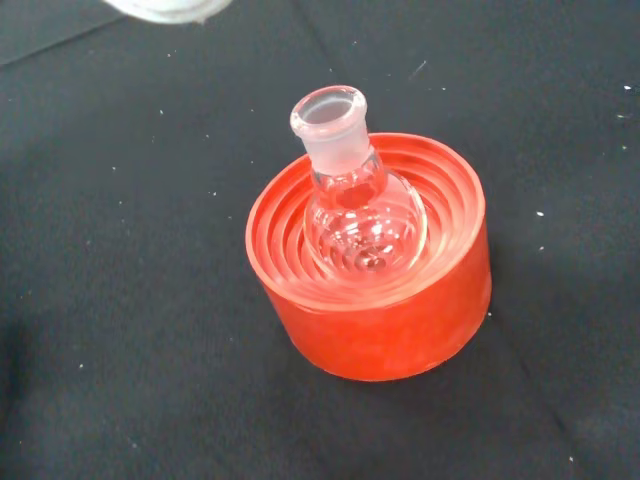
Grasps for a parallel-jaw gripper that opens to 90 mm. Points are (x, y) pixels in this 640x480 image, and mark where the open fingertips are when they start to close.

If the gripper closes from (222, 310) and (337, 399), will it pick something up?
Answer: No

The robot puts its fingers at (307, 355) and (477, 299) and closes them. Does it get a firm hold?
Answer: No

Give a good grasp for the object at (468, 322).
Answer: [[261, 178], [428, 130]]

